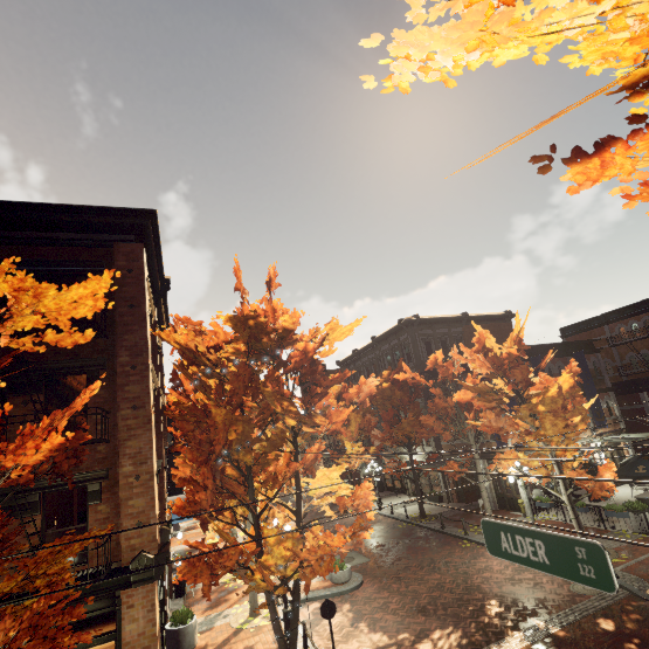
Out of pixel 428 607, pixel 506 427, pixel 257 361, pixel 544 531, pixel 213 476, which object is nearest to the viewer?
pixel 544 531

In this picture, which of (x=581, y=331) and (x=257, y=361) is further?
(x=581, y=331)

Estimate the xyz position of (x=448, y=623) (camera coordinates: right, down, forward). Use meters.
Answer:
(4.00, 9.71, 11.74)

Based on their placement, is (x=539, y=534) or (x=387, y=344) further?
(x=387, y=344)

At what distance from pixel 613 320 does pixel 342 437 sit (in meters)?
25.3

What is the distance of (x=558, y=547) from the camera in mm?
4086

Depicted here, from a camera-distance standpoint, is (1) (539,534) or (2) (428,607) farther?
(2) (428,607)

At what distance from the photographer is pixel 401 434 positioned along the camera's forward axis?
24.7m

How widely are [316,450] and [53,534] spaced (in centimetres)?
1320

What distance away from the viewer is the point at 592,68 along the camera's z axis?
284 centimetres

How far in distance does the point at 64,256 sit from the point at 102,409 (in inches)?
197

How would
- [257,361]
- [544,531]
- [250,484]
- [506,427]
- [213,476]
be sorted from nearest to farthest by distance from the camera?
[544,531] → [213,476] → [250,484] → [257,361] → [506,427]

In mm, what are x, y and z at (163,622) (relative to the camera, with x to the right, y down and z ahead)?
(-5235, 9703, 11734)

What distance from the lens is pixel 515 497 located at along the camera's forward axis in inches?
876

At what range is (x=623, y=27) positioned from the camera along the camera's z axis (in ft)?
7.93

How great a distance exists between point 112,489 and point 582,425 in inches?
646

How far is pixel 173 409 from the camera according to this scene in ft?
67.8

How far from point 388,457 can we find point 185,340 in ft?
95.3

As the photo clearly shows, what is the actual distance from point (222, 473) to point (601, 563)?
307 inches

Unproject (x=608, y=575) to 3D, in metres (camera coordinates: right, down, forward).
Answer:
(2.80, 2.49, 3.60)

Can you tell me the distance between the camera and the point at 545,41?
2.62 meters

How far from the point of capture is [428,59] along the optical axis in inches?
117

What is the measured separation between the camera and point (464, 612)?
12282 mm
